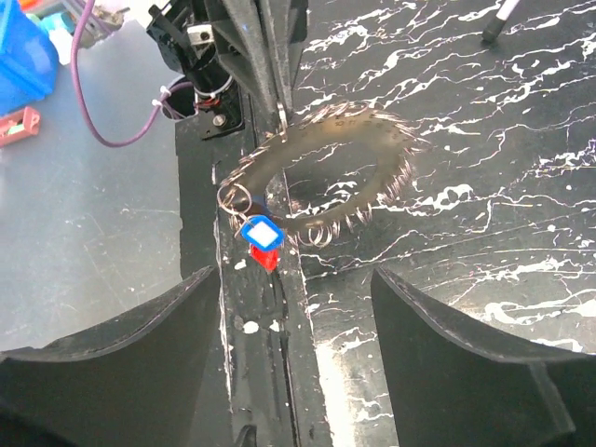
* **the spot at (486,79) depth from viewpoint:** 43.9 cm
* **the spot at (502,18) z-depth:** 43.2 cm
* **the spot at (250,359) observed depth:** 39.7 cm
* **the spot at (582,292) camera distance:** 32.8 cm
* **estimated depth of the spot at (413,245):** 39.0 cm
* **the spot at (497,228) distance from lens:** 37.0 cm
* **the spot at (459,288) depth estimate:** 36.0 cm
